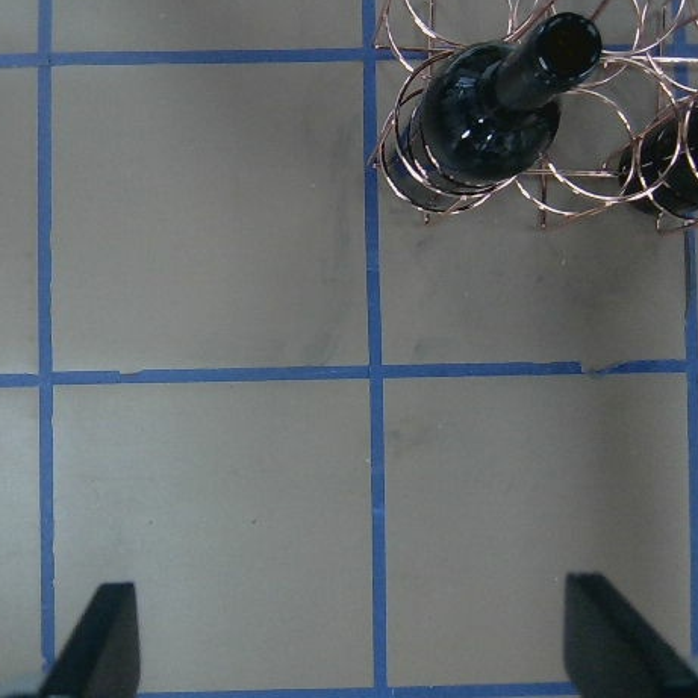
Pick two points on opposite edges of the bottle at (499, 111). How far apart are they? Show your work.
Real size ≈ 7.0 cm
Edges: (433, 72), (551, 141)
Apparent size = √((551 - 433)² + (141 - 72)²) = 137 px
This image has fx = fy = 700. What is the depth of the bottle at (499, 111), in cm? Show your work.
Distance from the camera = focal length · real size / apparent size = 700 · 7.0 / 137 = 35.8 cm
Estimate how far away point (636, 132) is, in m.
0.526
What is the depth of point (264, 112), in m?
0.523
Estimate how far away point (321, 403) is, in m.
0.520
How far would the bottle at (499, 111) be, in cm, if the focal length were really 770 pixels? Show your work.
Distance from the camera = focal length · real size / apparent size = 770 · 7.0 / 137 = 39.3 cm
